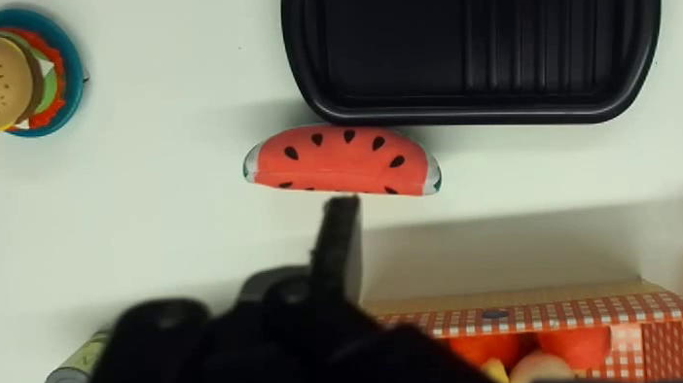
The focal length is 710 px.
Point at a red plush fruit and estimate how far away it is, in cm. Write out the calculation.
Location: (580, 346)
Edge pixels: (545, 352), (610, 347)
Apparent size = sqrt((610 - 545)^2 + (352 - 347)^2) = 65 px
Real size ≈ 4.7 cm
Depth = focal length * real size / apparent size = 710 * 4.7 / 65 = 51.3 cm
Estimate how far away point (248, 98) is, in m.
0.550
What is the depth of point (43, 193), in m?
0.582
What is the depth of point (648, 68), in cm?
49.5
